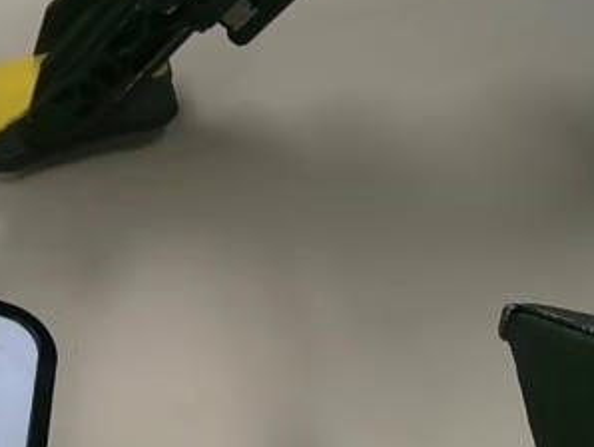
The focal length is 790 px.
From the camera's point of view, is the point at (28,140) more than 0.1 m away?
Yes.

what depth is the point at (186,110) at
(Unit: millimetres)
269 mm.

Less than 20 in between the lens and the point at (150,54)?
Yes.

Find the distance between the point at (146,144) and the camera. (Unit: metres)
0.258 m.

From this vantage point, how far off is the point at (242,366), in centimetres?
19.1 cm.

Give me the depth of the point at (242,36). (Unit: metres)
0.229 m.

